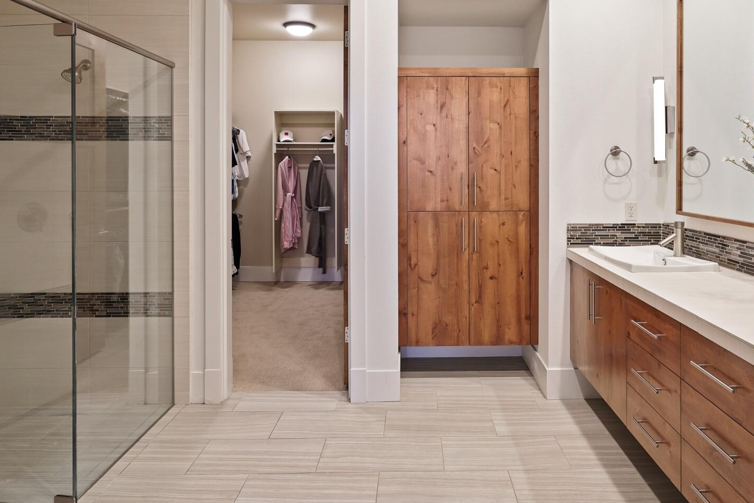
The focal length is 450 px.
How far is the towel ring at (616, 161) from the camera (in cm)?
283.5
